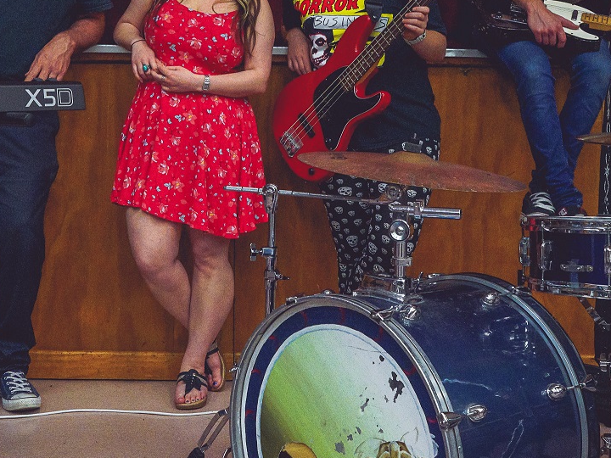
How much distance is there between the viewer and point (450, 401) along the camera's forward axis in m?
1.88

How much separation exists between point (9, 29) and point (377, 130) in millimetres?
1129

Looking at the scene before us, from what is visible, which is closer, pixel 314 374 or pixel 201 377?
pixel 314 374

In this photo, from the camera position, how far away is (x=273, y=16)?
11.4 ft

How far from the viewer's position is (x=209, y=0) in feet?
10.1

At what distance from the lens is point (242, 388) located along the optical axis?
7.20 feet

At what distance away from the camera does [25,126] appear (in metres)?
3.05

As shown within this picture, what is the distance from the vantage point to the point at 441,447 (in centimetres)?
188

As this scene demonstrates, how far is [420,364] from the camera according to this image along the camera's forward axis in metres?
1.90

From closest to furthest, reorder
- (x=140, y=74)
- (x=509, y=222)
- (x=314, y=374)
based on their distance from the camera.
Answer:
(x=314, y=374) < (x=140, y=74) < (x=509, y=222)

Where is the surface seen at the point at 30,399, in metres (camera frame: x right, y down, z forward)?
(-0.80, 0.50, 3.08)

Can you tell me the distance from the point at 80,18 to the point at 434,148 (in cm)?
116

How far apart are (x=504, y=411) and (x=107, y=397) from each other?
164 cm

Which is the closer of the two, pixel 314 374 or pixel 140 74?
pixel 314 374

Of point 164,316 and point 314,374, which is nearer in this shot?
point 314,374

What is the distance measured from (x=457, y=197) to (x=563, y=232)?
132cm

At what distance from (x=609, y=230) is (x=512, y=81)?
1329mm

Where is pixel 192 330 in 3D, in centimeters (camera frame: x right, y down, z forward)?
(-35, 31, 324)

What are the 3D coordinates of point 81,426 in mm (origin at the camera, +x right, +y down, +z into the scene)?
(-635, 554, 2995)

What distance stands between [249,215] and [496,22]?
3.12ft

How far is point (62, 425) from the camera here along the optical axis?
9.83 feet

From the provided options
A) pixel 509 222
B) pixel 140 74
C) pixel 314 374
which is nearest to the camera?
pixel 314 374

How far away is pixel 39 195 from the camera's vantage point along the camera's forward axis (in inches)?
122
